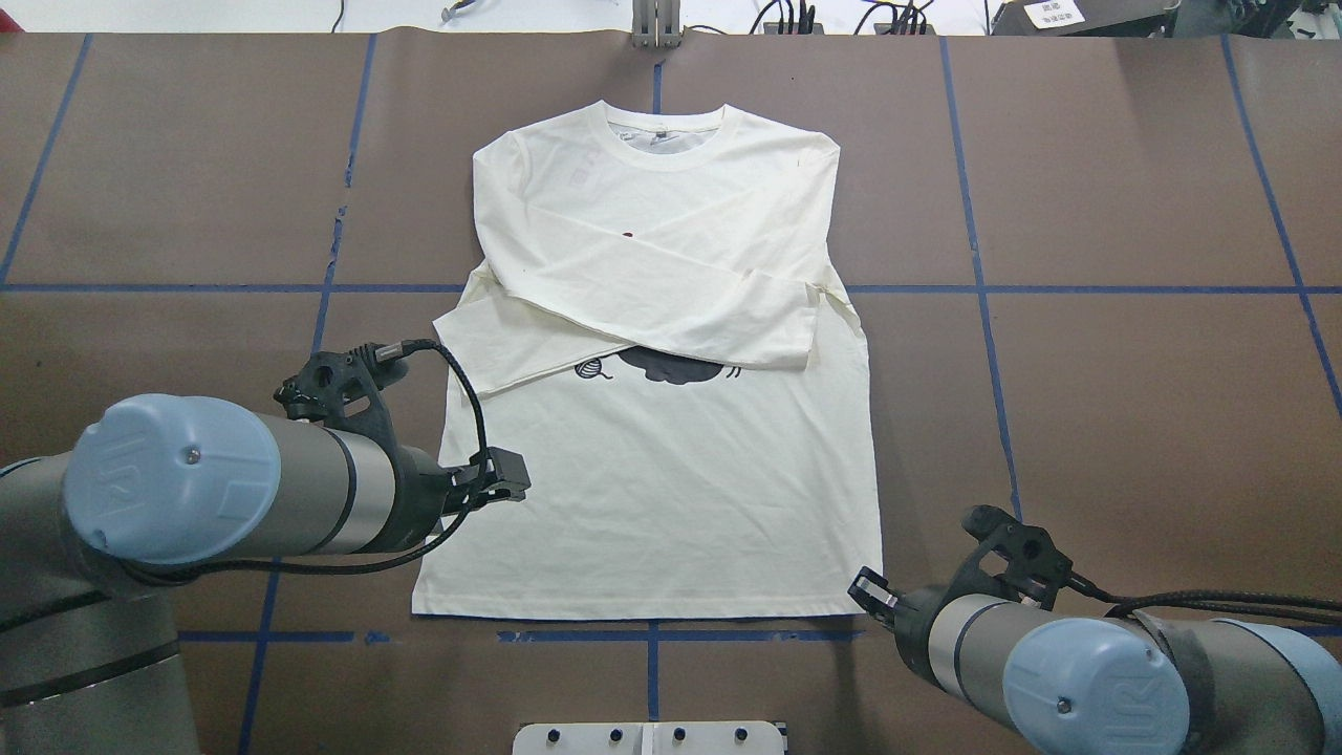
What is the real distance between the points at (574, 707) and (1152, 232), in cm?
90.0
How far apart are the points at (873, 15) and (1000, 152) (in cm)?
36.2
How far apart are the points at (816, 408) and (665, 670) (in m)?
0.33
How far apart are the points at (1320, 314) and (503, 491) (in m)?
1.00
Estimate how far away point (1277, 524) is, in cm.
80.8
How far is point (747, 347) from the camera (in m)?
0.86
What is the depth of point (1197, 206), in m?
0.94
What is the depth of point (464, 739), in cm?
72.1
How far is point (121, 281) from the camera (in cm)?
89.5
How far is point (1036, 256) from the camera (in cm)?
92.6
